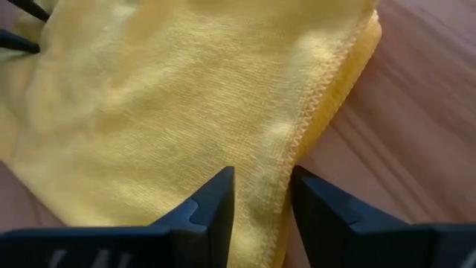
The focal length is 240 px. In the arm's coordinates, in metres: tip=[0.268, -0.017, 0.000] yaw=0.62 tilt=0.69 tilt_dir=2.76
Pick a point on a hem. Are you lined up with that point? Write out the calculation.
Hem: at (285, 176)
Where the gripper would land if lowered straight down: (267, 176)
Gap right in the image ~ 0.010 m
Gap up in the image ~ 0.000 m
Image right, in the arm's axes = (cos(yaw), sin(yaw)) = (cos(0.62), sin(0.62)) = (0.814, 0.581)
Image up, in the arm's axes = (-sin(yaw), cos(yaw)) = (-0.581, 0.814)
Move = gap right * image right + gap up * image up = 0.010 * (0.814, 0.581) + 0.000 * (-0.581, 0.814) = (0.008, 0.006) m
Target = tip + move = (0.268, -0.017) + (0.008, 0.006) = (0.276, -0.011) m
Distance to move = sqrt(0.008**2 + 0.006**2) = 0.010 m
Lined up (within 0.02 m)? 0.010 < 0.02, so yes
